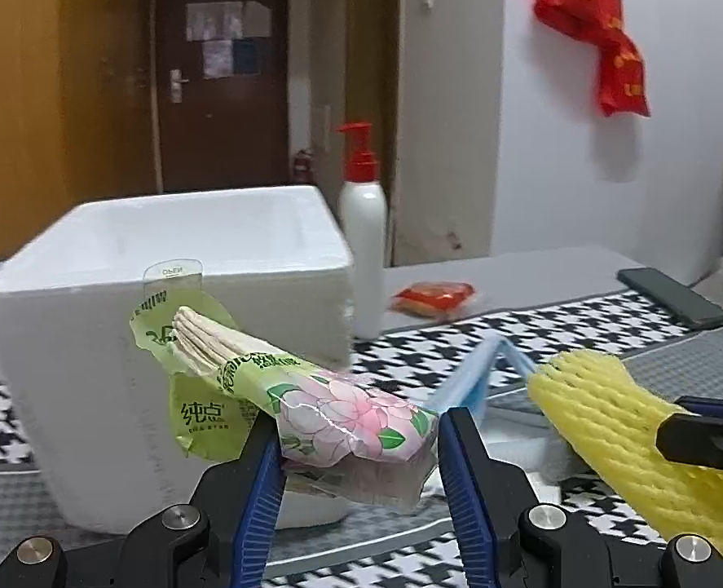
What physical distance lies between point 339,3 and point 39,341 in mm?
3089

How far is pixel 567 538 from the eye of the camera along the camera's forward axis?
71 millimetres

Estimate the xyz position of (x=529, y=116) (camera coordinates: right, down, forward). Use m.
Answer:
(0.522, -0.551, 1.430)

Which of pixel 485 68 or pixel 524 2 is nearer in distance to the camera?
pixel 524 2

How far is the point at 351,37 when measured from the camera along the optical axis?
2601 mm

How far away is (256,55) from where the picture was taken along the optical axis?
345.7cm

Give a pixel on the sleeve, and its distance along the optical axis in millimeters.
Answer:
(626, 451), 162 millimeters

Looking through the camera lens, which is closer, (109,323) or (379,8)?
(109,323)

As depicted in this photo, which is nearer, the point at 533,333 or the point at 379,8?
the point at 533,333

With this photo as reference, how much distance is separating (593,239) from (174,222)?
5.541ft

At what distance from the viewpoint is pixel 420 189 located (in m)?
2.036

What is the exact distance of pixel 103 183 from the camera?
1.680 meters

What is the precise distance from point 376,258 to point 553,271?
30.9cm

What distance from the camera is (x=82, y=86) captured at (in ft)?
4.397

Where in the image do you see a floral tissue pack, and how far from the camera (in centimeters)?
[325,410], 10.5 centimeters

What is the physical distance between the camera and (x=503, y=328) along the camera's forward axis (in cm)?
49.6

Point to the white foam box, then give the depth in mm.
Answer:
(72,377), 202 mm

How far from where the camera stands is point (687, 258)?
1.932m

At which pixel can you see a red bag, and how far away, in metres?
[593, 19], 1.235 metres

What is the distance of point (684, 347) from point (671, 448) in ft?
1.239

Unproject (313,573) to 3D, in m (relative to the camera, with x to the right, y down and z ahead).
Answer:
(-0.026, 0.151, 0.240)
